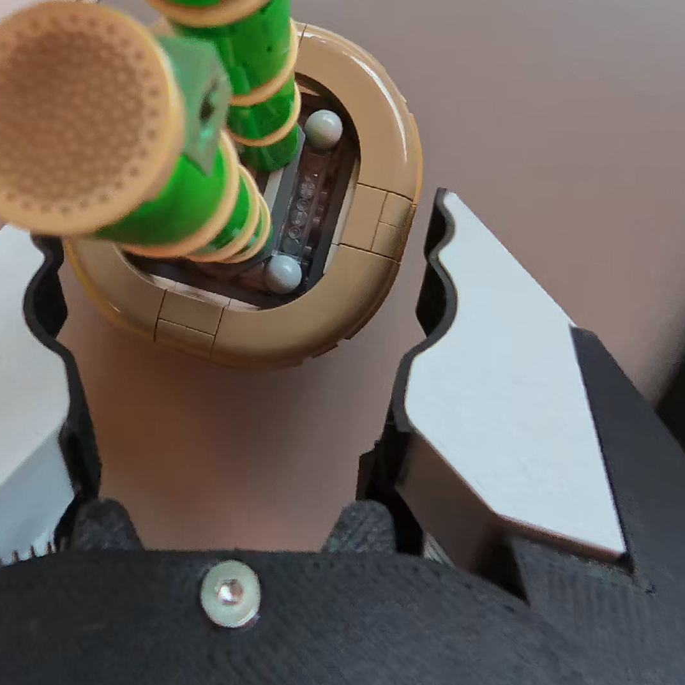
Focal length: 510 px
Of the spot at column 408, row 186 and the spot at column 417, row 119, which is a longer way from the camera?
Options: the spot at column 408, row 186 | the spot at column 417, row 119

the spot at column 417, row 119

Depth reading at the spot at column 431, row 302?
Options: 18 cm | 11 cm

11 cm

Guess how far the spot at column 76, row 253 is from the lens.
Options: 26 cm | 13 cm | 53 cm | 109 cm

13 cm

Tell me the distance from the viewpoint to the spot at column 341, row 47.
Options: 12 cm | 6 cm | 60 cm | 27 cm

12 cm

